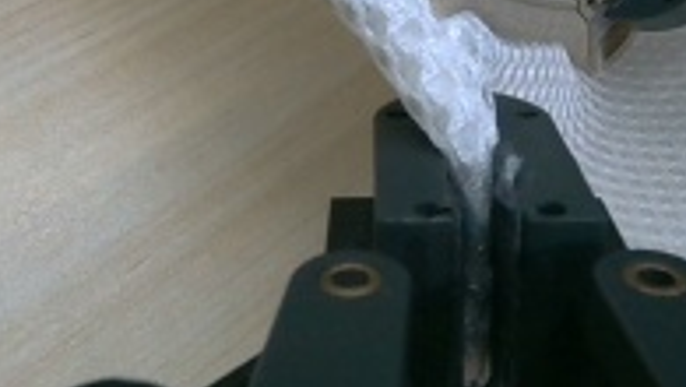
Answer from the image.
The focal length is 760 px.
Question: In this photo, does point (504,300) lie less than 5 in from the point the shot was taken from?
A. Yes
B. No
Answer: A. Yes

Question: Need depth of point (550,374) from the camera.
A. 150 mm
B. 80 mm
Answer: B. 80 mm

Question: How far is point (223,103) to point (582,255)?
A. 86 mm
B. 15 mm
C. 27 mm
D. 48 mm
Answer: A. 86 mm

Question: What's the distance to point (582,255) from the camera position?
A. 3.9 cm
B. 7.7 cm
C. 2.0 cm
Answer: B. 7.7 cm

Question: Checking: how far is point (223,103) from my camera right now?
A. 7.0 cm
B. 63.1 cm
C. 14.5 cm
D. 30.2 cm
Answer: C. 14.5 cm

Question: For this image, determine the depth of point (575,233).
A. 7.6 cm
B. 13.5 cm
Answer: A. 7.6 cm

